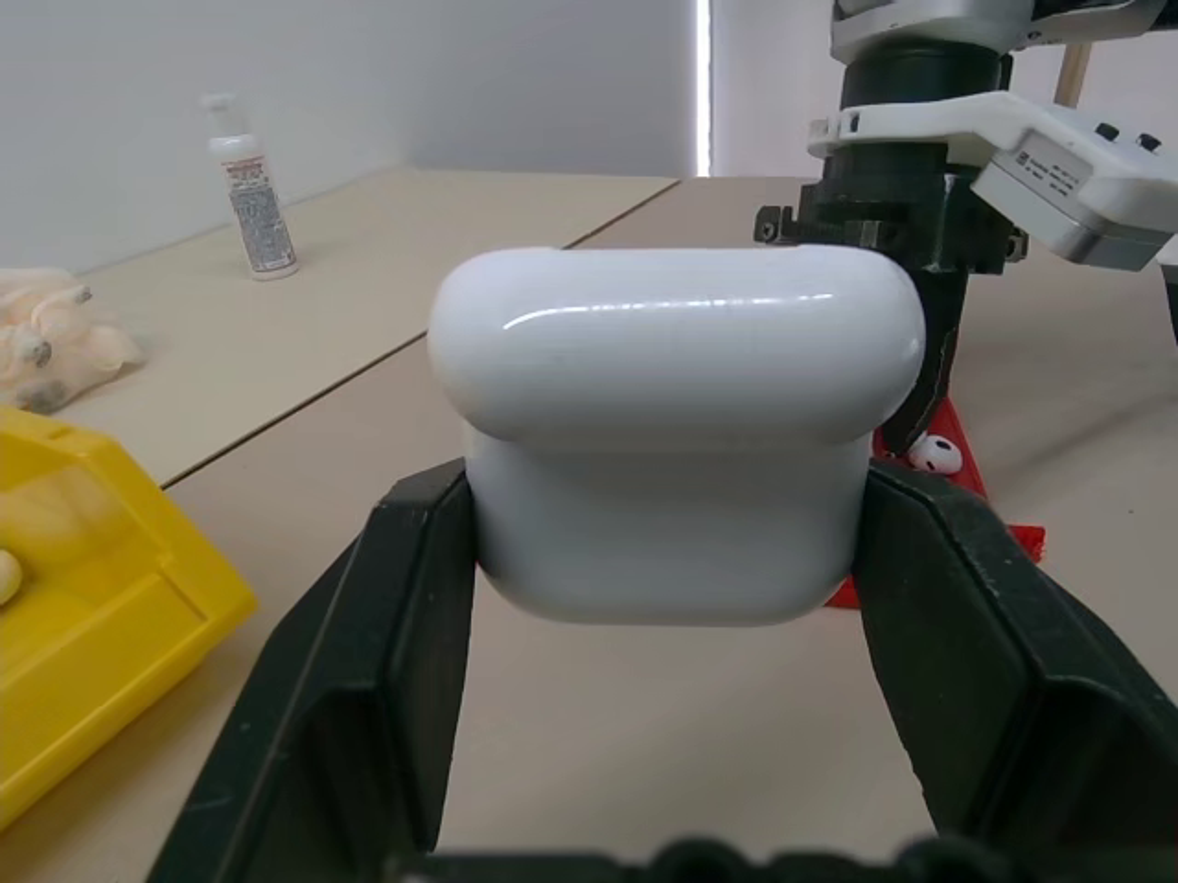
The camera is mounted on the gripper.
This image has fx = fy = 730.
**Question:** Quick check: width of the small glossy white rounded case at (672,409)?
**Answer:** 45 millimeters.

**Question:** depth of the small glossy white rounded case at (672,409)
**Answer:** 75 millimeters.

